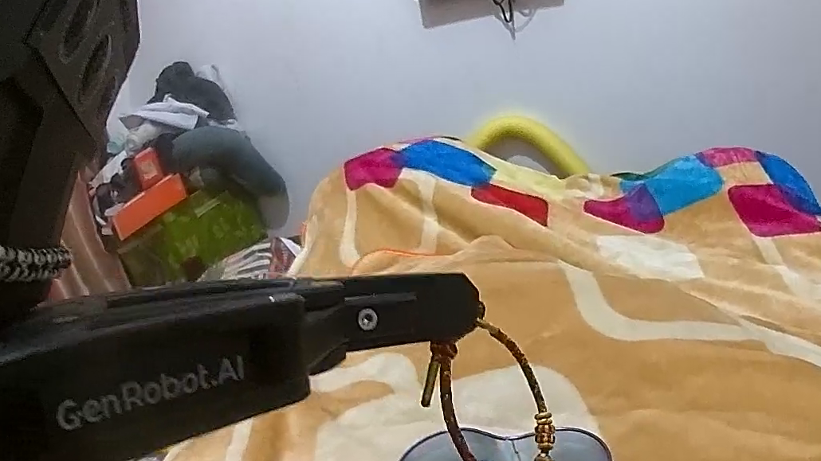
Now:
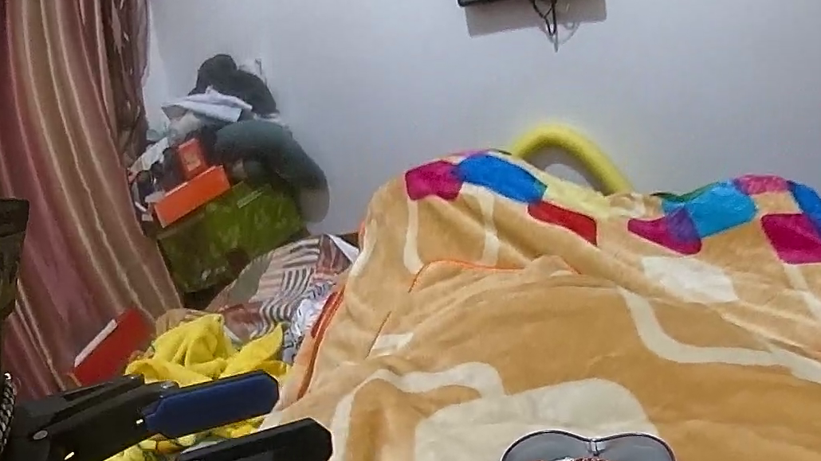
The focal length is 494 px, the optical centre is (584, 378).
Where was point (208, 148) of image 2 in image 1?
[165, 157]
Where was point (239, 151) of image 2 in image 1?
[196, 159]
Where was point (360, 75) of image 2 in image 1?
[316, 75]
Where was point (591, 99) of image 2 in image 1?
[550, 88]
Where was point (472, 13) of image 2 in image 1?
[426, 4]
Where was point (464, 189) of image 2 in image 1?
[403, 174]
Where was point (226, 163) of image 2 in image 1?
[183, 172]
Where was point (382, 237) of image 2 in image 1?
[321, 232]
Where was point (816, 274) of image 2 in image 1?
[791, 246]
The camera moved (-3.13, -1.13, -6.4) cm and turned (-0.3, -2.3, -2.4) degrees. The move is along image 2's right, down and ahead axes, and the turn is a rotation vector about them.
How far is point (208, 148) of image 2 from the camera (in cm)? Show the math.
Match in image 1: (165, 157)
Lens distortion: too large to triangulate
Estimated depth ≈ 112.7 cm
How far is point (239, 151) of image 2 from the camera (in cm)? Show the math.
Match in image 1: (196, 159)
Lens distortion: too large to triangulate
Estimated depth ≈ 122.7 cm
